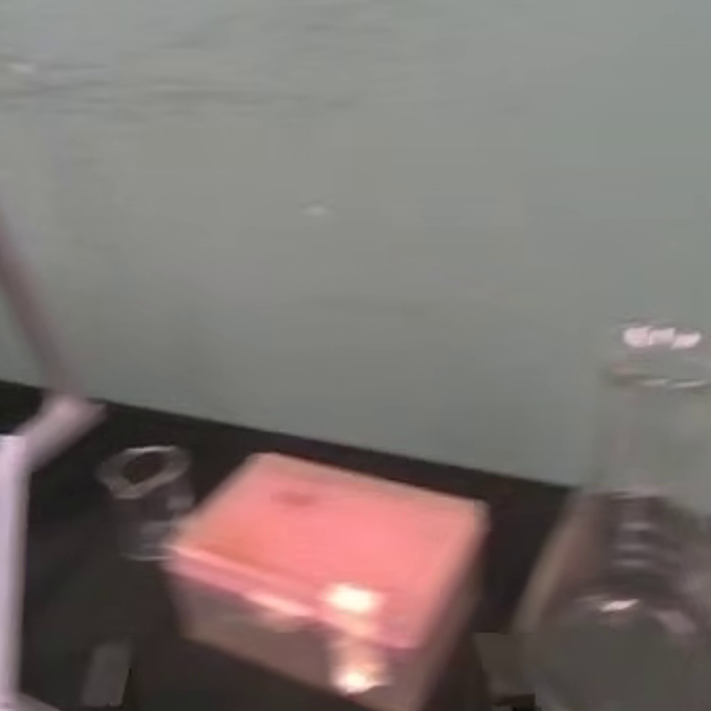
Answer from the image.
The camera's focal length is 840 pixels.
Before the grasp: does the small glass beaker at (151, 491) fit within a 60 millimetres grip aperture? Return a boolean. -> true
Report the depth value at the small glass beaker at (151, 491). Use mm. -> The depth is 423 millimetres.
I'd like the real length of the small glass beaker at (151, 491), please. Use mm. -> 59 millimetres, roughly.
